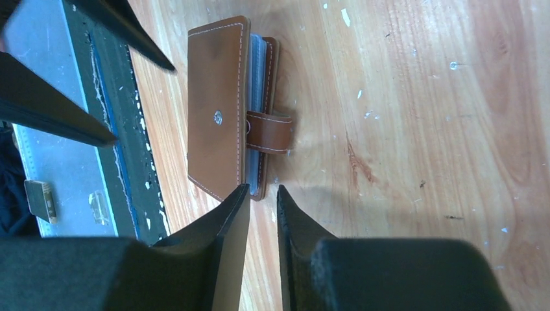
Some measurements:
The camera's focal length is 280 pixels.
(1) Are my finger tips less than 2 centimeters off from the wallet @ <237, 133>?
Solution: No
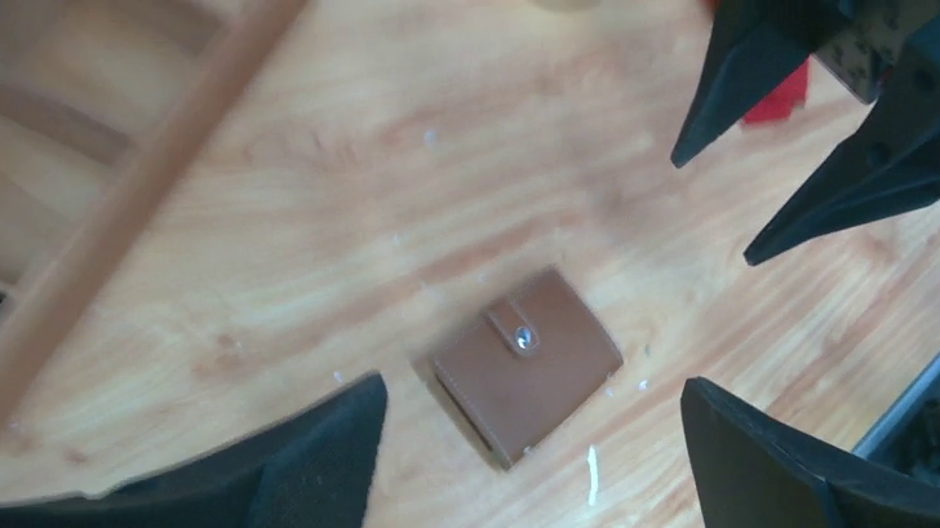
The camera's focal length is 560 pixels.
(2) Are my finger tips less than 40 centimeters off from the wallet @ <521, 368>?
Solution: Yes
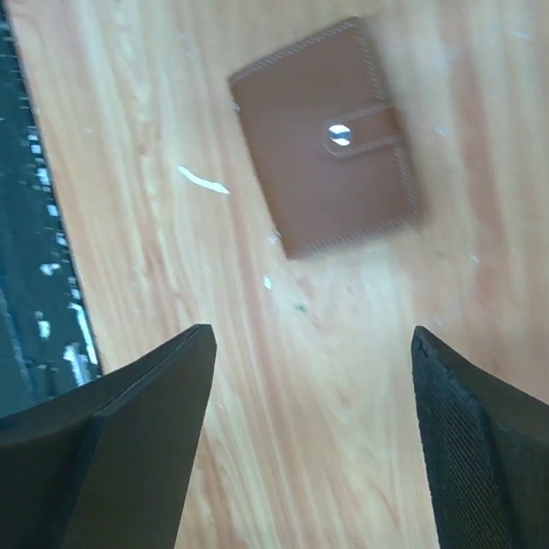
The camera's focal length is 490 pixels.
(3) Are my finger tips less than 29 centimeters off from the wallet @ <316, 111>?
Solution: Yes
